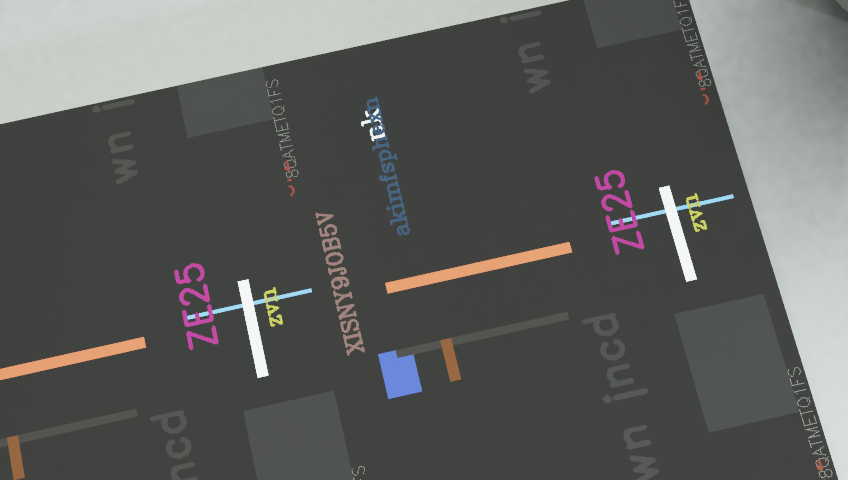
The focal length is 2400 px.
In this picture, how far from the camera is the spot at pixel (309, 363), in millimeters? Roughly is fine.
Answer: around 497 mm
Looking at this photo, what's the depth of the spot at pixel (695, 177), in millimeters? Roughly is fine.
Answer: around 510 mm
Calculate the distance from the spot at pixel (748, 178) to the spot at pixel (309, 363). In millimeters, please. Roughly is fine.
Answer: around 112 mm
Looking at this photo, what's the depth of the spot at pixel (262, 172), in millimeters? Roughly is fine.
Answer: around 515 mm
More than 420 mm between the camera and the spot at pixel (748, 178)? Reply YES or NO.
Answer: YES
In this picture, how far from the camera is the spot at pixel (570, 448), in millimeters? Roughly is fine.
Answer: around 486 mm
